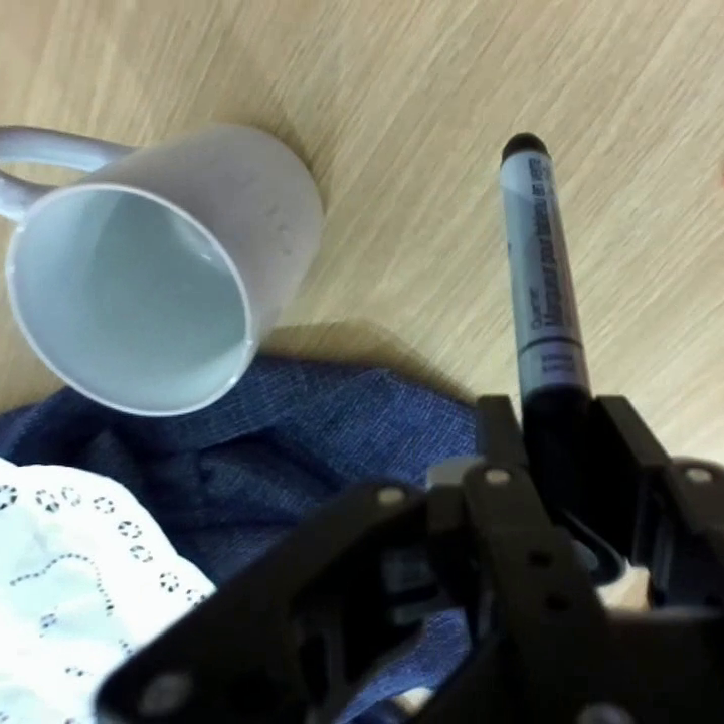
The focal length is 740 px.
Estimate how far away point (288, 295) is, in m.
0.308
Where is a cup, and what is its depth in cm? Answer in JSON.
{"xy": [163, 249], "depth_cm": 34.4}
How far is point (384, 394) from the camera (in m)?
0.400
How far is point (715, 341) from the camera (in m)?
0.372
